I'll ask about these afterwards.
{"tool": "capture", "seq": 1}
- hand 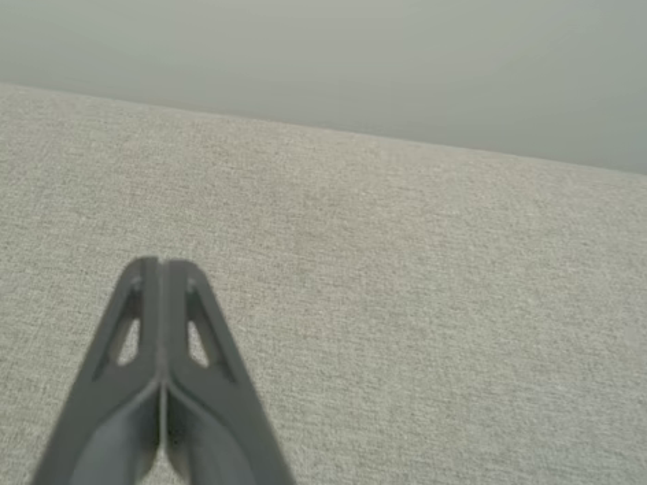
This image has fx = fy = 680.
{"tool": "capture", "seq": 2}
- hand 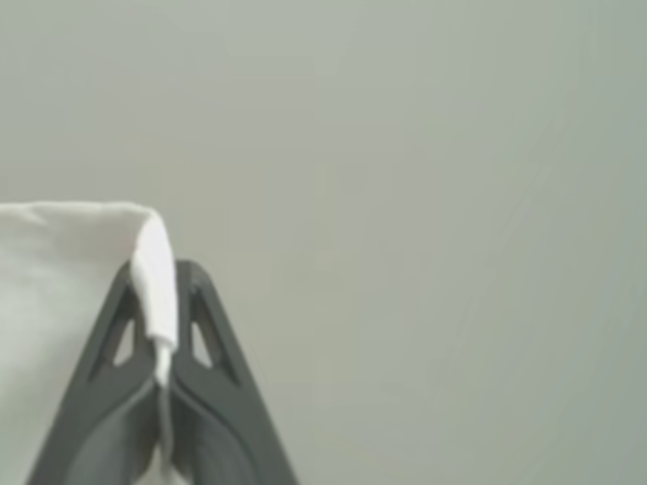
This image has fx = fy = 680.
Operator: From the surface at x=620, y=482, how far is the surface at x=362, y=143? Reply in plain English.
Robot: Straight-line distance, the surface at x=620, y=482 to the surface at x=362, y=143: 310 mm.
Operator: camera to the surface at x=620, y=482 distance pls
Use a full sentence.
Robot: Measured from the camera, the surface at x=620, y=482 is 562 mm away.
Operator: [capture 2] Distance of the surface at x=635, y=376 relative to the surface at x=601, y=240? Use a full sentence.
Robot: The straight-line distance between the surface at x=601, y=240 and the surface at x=635, y=376 is 101 mm.
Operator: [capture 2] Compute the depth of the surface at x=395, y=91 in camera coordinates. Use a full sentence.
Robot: The camera is separated from the surface at x=395, y=91 by 488 mm.
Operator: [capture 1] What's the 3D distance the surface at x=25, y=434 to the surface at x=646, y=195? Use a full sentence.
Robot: From the surface at x=25, y=434 to the surface at x=646, y=195 it is 411 mm.
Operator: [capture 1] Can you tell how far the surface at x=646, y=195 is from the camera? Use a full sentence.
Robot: The camera sees the surface at x=646, y=195 at a depth of 487 mm.
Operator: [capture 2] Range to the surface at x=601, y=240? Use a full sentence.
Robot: The distance from the camera to the surface at x=601, y=240 is 506 mm.
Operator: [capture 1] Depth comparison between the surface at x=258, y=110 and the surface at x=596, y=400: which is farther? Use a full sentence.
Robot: Ranking the surface at x=258, y=110 and the surface at x=596, y=400 by depth, the farther comes out as the surface at x=258, y=110.
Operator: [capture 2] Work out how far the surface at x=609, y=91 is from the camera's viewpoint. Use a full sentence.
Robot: The surface at x=609, y=91 has a depth from the camera of 474 mm.
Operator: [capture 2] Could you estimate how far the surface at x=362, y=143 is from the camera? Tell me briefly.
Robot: The surface at x=362, y=143 is at a depth of 503 mm.
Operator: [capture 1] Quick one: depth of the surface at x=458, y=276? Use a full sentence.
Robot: Along the camera's viewing axis, the surface at x=458, y=276 is 361 mm out.
